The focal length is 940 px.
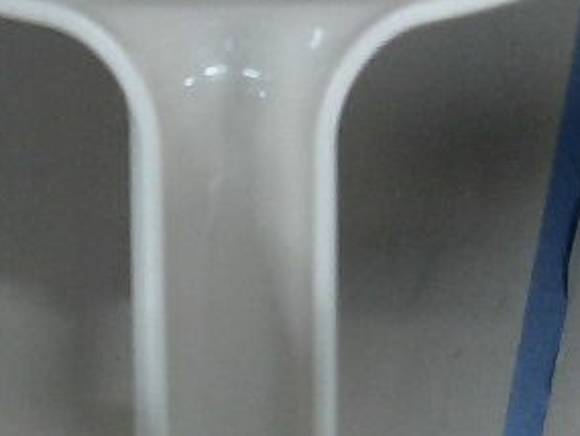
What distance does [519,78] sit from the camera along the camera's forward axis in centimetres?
22.4

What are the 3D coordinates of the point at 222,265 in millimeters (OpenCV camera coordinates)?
(-11, 8, 151)

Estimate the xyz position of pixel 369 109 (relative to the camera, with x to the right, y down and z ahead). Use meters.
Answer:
(0.017, -0.024, 0.220)

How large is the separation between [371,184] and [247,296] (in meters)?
0.08

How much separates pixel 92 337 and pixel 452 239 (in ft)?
0.29

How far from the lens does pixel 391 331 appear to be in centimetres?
23.0

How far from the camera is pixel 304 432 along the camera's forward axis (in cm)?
14.7

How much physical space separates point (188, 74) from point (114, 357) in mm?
94

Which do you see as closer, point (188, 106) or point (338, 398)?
point (188, 106)

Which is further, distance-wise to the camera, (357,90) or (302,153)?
(357,90)

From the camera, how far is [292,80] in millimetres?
151

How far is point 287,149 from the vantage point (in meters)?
0.15

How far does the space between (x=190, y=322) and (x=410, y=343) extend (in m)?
0.09

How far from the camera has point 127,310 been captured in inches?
8.60

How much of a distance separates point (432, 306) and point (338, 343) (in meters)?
0.02

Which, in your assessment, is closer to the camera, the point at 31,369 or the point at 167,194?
the point at 167,194

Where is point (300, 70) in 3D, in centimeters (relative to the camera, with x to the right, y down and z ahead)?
(0.1, -2.3, 15.1)

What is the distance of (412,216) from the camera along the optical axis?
0.23 meters

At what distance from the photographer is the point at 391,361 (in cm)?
23.1

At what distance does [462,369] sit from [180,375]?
0.10 m

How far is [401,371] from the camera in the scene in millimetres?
232
